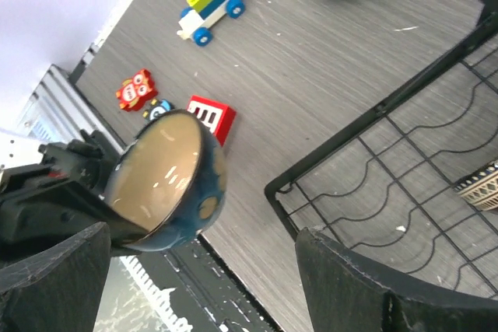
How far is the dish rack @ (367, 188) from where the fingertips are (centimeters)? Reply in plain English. 31.7cm, roughly.
